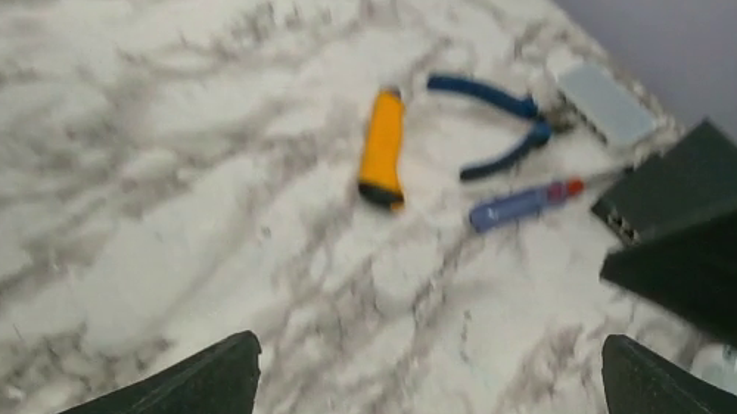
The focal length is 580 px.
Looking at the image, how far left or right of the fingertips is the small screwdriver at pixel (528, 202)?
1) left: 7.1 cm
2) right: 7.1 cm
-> 2)
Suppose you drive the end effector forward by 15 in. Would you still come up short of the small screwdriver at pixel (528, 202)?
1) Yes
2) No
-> 2)
